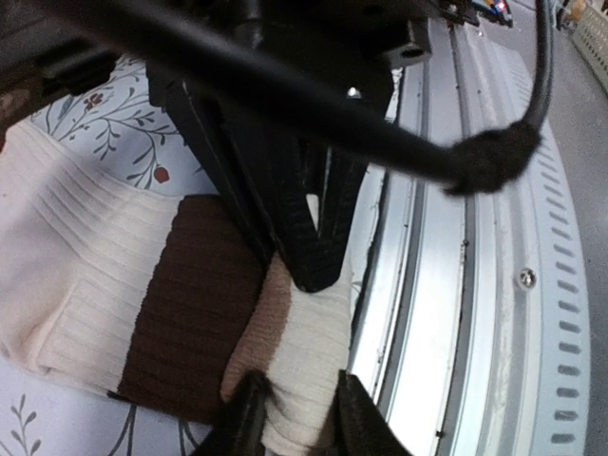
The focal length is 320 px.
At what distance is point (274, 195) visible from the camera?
86 mm

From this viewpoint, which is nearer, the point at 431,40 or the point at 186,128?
the point at 186,128

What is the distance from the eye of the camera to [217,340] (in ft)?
0.33

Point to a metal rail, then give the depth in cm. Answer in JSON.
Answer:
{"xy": [475, 313], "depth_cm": 12.1}

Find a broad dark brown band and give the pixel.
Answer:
[190, 303]

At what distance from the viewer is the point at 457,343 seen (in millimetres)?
114

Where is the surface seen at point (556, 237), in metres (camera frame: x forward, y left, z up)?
(0.144, -0.143, -0.008)

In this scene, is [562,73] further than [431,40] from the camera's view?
Yes

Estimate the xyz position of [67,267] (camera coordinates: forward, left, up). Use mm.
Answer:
(113, 99, -19)

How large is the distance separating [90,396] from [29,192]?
0.11m

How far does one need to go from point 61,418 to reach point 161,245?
0.08 metres

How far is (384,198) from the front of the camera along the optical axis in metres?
0.15

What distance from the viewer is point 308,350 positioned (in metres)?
0.09

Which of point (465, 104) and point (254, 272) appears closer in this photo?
point (254, 272)

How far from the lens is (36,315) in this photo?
98mm

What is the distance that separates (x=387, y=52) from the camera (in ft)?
0.30

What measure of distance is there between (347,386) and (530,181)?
16.7 cm

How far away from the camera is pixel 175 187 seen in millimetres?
140

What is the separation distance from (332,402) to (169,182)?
0.377 ft
